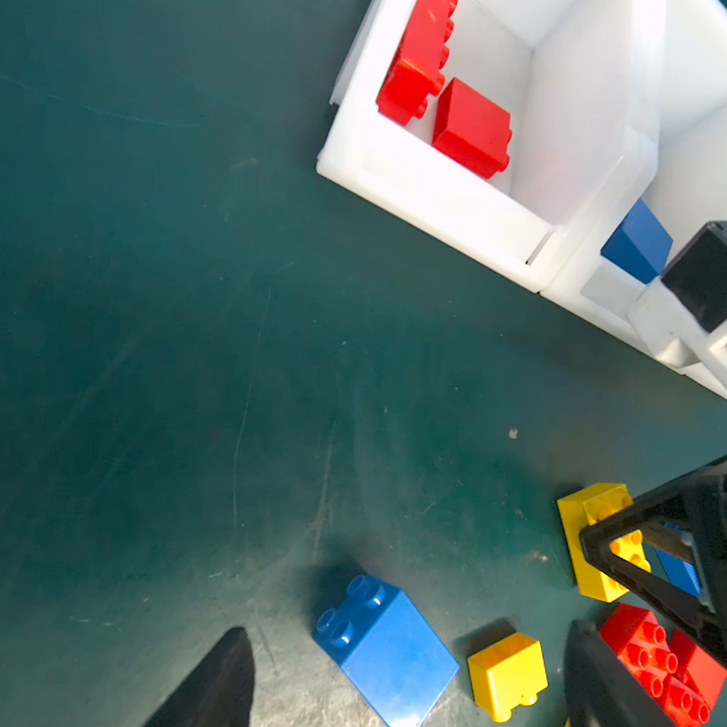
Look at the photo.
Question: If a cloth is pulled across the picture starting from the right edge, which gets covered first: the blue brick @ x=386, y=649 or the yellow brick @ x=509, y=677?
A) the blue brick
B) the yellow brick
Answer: B) the yellow brick

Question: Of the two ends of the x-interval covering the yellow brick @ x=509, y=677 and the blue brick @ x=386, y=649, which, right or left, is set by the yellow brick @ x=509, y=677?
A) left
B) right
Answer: B) right

